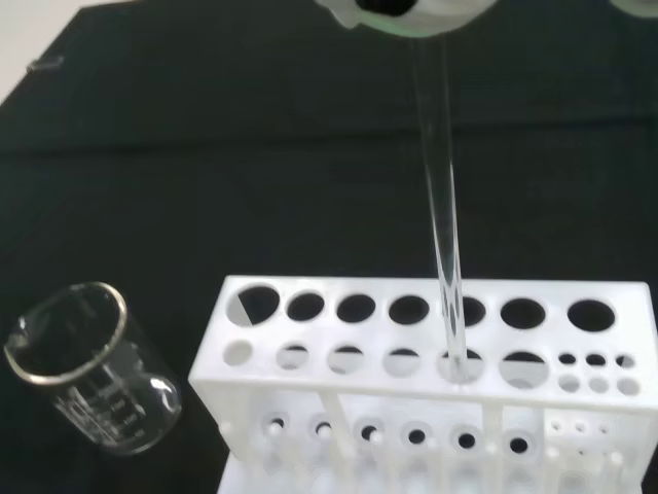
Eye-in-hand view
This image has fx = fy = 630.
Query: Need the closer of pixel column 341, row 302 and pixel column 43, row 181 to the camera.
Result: pixel column 341, row 302
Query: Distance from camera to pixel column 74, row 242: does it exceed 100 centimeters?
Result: no
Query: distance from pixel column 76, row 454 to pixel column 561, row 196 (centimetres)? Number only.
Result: 39.2
